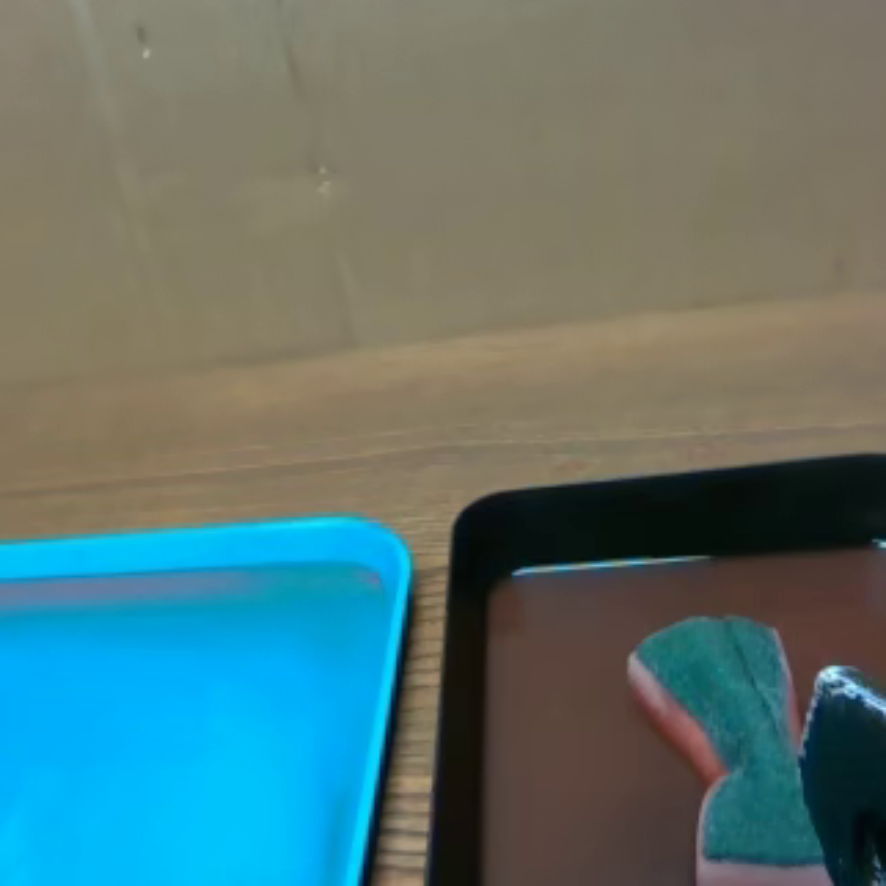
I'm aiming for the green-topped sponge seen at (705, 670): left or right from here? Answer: right
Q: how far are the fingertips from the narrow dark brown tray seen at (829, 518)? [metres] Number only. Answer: 0.32
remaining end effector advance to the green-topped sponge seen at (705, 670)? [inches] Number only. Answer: 6
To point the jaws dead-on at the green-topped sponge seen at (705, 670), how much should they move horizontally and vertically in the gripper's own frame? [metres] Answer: right: 0.11, down: 0.13
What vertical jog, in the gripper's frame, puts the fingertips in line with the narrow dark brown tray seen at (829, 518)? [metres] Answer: down: 0.12
